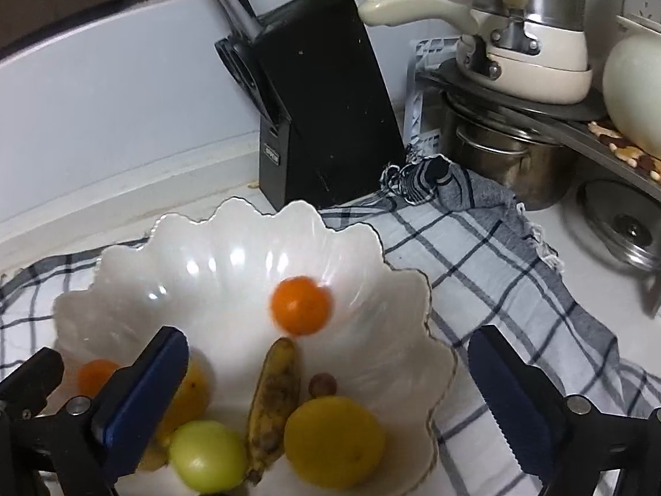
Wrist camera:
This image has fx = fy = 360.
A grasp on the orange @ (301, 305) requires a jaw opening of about 5 cm.
